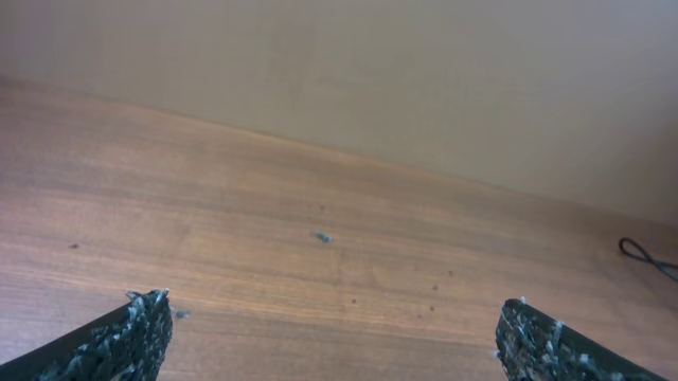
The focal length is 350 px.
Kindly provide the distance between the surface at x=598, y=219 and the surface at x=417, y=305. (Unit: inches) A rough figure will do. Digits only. 22
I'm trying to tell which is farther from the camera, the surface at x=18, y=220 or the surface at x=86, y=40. surface at x=86, y=40
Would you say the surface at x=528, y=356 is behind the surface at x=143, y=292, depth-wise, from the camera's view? nope
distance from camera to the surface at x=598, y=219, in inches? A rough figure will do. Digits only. 27
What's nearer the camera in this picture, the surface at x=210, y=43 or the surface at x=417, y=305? surface at x=417, y=305
